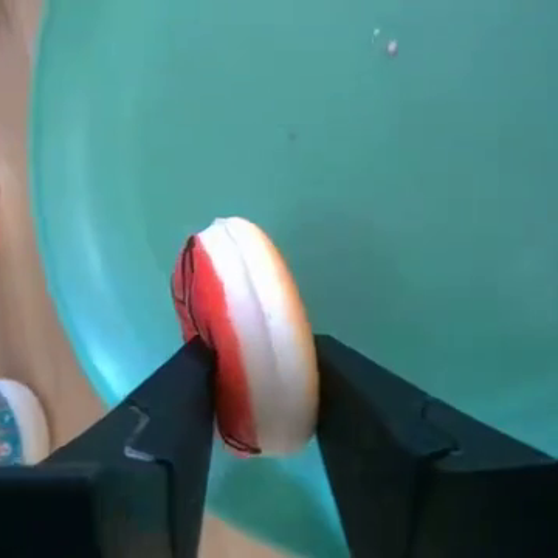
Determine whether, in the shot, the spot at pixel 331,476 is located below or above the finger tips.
below
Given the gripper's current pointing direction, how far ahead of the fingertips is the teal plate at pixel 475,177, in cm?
0.8
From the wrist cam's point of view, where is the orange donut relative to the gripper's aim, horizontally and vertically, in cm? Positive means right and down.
-0.8, -2.0
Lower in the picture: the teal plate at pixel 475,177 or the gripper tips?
the gripper tips
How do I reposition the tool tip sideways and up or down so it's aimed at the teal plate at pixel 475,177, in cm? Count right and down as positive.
4.1, -3.9
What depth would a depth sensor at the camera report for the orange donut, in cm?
9.0
